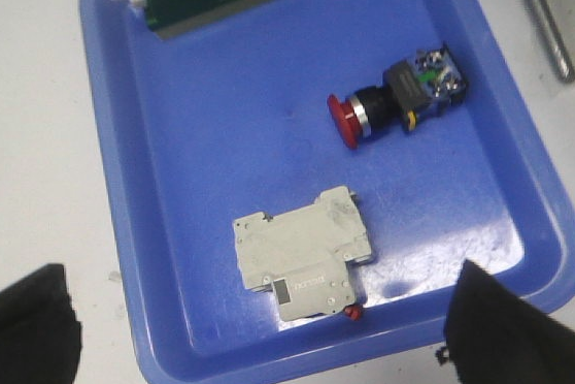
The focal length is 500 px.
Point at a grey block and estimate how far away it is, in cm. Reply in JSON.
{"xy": [304, 256], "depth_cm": 28.5}
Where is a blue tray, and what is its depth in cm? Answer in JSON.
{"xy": [197, 152], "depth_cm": 35.9}
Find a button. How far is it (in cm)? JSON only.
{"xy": [397, 99], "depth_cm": 29.7}
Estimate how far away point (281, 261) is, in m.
0.29
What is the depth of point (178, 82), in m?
0.38
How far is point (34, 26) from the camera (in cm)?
43.5
